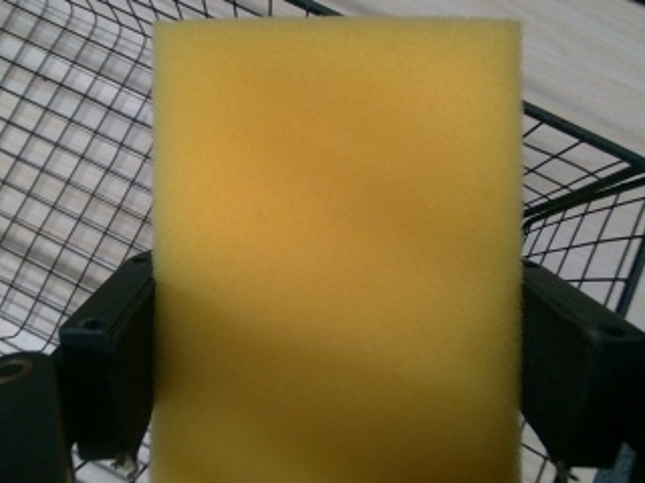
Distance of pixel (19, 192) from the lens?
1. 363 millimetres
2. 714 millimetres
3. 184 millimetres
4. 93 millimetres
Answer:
3
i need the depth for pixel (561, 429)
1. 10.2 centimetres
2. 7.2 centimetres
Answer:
2
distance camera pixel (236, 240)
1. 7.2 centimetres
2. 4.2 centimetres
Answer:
1
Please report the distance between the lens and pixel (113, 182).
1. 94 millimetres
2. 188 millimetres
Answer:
2
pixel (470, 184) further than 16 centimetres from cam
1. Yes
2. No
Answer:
2
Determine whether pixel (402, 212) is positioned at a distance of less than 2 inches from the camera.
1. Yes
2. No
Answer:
2
